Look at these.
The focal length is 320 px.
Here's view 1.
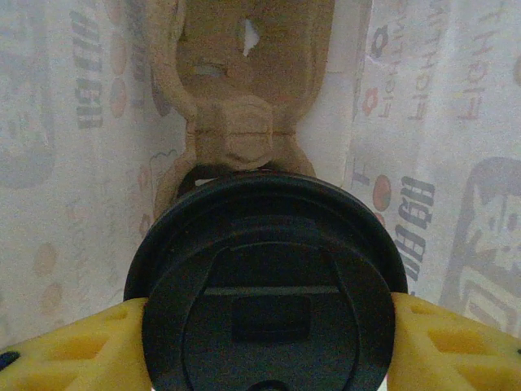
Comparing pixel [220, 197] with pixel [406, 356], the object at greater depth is pixel [220, 197].
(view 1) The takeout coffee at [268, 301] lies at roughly 7.4 cm from the camera.
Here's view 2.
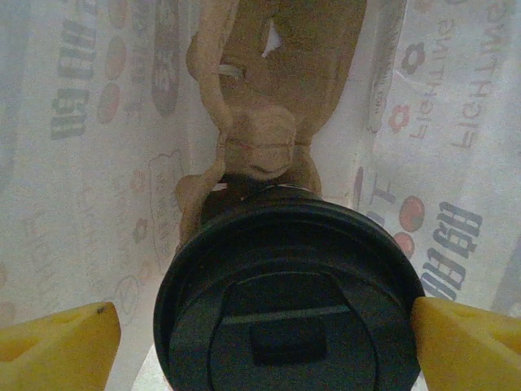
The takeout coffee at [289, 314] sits 8.4 cm from the camera.
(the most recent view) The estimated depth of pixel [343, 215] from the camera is 9.5 cm.
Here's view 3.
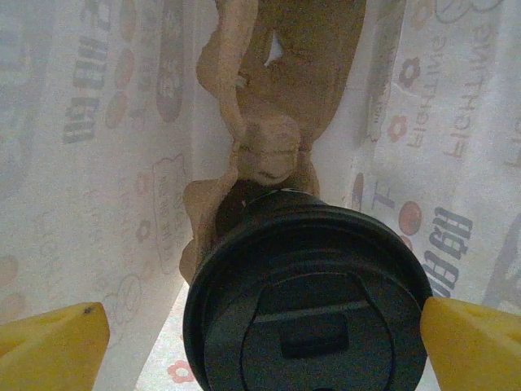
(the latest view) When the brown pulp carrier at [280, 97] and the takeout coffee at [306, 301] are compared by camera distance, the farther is the brown pulp carrier.
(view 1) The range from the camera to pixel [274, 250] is 7.1 cm.
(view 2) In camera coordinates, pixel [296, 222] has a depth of 9.6 cm.
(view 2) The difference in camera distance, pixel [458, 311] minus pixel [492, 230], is -6.8 cm.
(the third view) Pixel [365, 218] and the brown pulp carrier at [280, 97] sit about 11.7 cm from each other.
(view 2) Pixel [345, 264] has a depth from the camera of 8.4 cm.
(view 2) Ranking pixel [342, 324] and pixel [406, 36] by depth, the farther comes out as pixel [406, 36].
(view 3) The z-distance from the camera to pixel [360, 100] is 20.9 cm.
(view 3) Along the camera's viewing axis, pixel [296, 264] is 9.1 cm out.
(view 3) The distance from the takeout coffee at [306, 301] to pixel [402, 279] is 3.4 cm.
